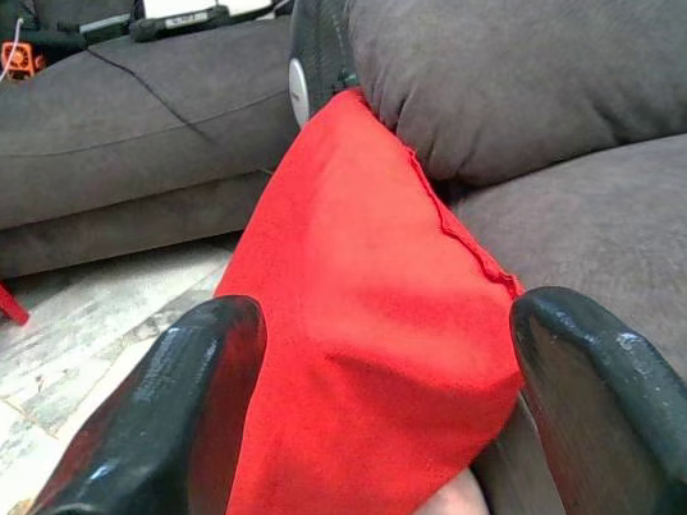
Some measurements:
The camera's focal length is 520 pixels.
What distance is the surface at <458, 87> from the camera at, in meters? 0.354 m.
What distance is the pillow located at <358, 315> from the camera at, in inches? 10.2 in.
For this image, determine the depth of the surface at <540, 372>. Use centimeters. 9.1 cm.
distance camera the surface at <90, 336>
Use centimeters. 99.4 cm.
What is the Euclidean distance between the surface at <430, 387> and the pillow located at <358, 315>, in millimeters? 51 mm.
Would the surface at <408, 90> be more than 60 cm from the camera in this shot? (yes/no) No.
